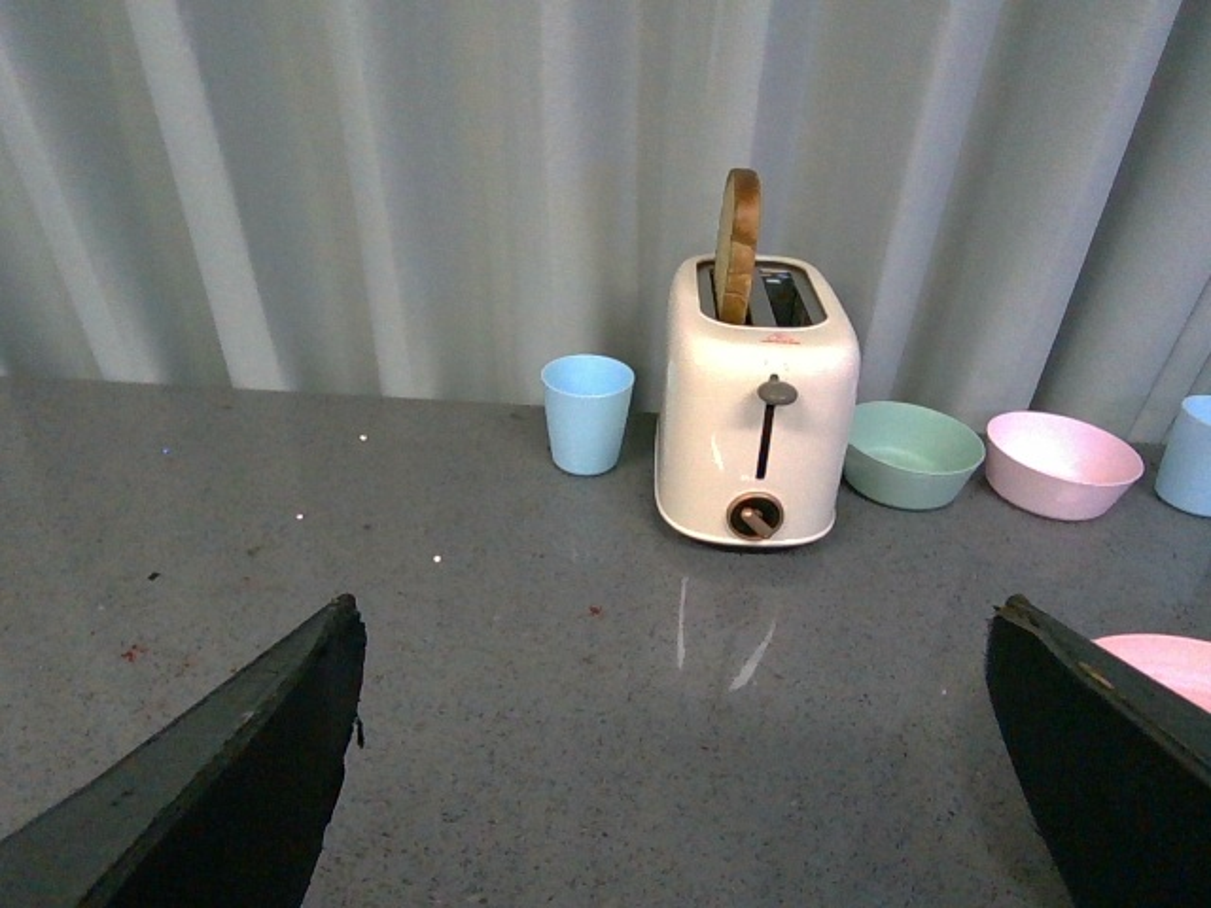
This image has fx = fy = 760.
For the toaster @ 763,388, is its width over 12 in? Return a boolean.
False
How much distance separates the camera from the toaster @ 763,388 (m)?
About 0.461 m.
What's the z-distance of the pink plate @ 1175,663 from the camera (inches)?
About 17.1 in.
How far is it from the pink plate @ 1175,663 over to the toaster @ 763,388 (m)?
About 0.287 m.
